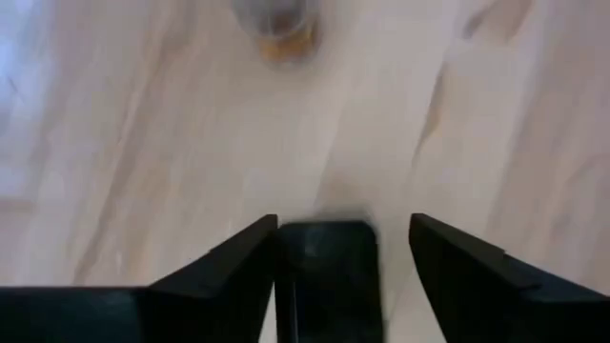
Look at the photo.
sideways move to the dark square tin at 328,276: Left by 0.4cm
